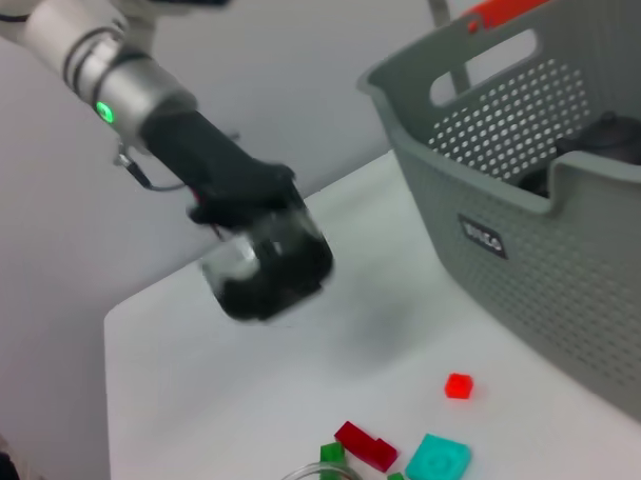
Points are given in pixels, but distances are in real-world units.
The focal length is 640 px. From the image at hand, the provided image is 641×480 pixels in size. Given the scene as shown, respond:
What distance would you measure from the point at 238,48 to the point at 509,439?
22.34 inches

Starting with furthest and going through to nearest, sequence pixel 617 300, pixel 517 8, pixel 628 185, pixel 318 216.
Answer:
pixel 318 216 > pixel 517 8 > pixel 617 300 > pixel 628 185

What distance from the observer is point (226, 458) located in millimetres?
516

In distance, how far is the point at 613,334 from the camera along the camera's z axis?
345 mm

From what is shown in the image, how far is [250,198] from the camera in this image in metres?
0.42

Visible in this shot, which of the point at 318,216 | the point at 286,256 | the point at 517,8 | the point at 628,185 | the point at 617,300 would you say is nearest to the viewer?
the point at 628,185

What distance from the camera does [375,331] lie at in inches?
22.33

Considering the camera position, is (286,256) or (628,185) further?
(286,256)

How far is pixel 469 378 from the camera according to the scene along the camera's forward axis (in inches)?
18.26

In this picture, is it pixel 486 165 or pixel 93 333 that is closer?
pixel 486 165

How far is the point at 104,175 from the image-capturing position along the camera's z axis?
2.589ft

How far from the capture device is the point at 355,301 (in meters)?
0.62

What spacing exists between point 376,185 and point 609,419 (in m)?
0.46

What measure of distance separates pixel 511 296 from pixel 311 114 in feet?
1.60

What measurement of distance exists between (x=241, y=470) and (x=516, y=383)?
21.9 centimetres

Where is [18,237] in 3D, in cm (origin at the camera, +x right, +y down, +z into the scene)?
(-36.4, -0.3, 78.2)

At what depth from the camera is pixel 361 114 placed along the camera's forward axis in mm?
876

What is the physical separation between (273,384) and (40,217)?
0.40 metres

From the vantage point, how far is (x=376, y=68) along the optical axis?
0.53 meters

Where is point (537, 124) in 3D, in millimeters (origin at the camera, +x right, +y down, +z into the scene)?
(206, -110, 610)

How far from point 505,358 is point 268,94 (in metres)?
0.49

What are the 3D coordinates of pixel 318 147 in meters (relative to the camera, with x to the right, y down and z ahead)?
(-0.002, -0.126, 0.875)

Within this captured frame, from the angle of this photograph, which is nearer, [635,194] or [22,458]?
[635,194]
